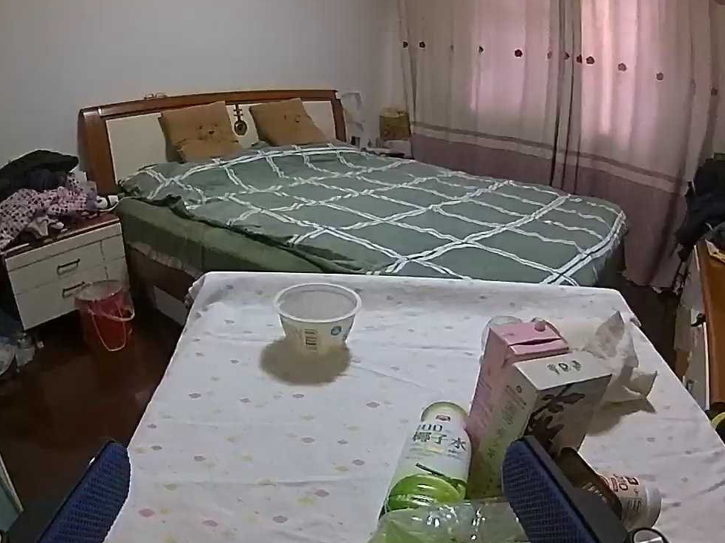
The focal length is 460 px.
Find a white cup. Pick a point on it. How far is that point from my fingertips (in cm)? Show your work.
Where the fingertips would meet: at (307, 437), depth ≈ 13.1 cm
White cup: at (323, 327), depth ≈ 46.5 cm
Ahead = object depth - fingertip depth = 46.5 - 13.1 = 33.4 cm
Right of the fingertips ≈ 1.5 cm
Down from the fingertips ≈ -2.6 cm
Total distance = √(ahead² + right² + down²) = √(33.4² + 1.5² + (-2.6)²) = 33.5 cm
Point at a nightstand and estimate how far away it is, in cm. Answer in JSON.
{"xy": [47, 274], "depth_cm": 178.3}
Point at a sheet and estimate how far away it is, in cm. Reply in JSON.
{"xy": [352, 210], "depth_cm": 173.8}
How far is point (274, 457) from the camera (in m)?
0.365
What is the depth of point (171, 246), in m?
1.769
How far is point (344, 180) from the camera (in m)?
2.266
